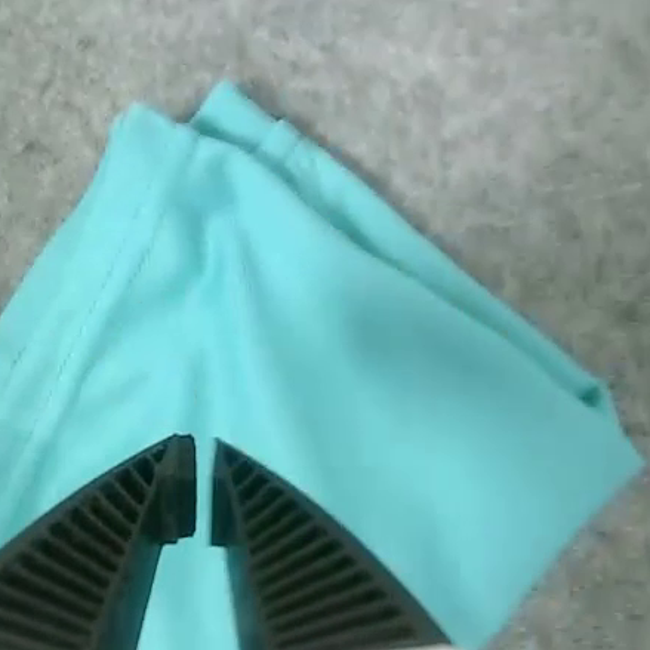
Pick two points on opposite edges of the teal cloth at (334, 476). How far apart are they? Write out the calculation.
Real size ≈ 18.0 cm
Opposite edges: (28, 272), (520, 600)
Size in the image = sqrt((520 - 28)^2 + (600 - 272)^2) = 591 px
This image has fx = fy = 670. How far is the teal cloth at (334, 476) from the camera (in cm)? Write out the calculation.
Depth = focal length * real size / size in the image = 670 * 18.0 / 591 = 20.4 cm
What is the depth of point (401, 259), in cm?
20.1
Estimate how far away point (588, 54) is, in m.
0.193
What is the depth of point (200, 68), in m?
0.200
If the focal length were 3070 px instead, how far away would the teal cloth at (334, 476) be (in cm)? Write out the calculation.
Depth = focal length * real size / size in the image = 3070 * 18.0 / 591 = 93.5 cm
